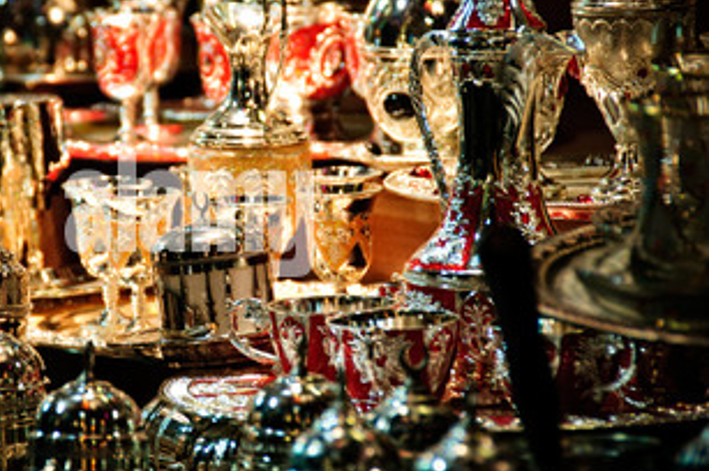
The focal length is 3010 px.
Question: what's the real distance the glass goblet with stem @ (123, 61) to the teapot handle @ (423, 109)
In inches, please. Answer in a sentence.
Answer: The actual distance between the glass goblet with stem @ (123, 61) and the teapot handle @ (423, 109) is close to 26.9 inches.

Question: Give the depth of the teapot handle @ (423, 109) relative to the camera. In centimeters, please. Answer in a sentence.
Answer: The estimated depth of the teapot handle @ (423, 109) from the camera is 160.2 centimeters.

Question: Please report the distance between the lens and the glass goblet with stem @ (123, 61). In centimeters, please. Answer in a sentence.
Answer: The glass goblet with stem @ (123, 61) sits 226.0 centimeters from the camera.

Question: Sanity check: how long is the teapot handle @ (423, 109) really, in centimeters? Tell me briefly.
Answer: At its longest, the teapot handle @ (423, 109) measures roughly 8.9 centimeters.

